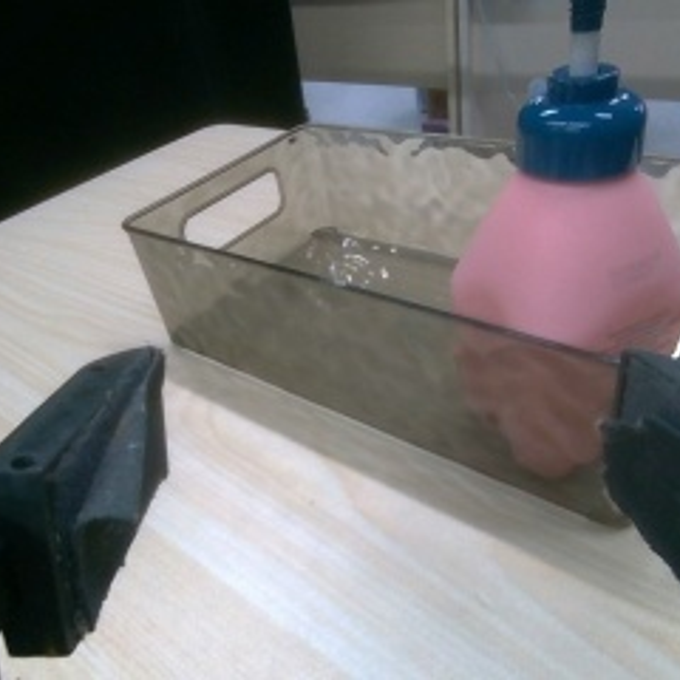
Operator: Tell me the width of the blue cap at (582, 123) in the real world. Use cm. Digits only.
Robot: 3.5
